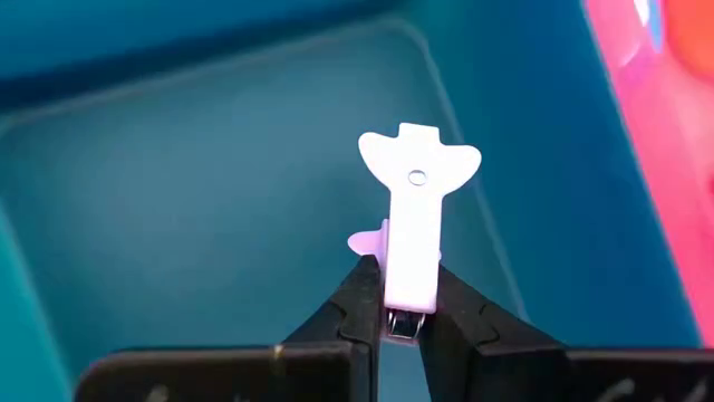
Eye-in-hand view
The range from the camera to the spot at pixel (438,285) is 3.3 in.
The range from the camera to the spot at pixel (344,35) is 5.8 in.
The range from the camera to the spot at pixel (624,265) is 4.5 in.
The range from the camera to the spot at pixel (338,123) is 5.7 in.
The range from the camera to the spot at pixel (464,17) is 5.4 in.
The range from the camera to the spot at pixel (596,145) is 4.3 in.
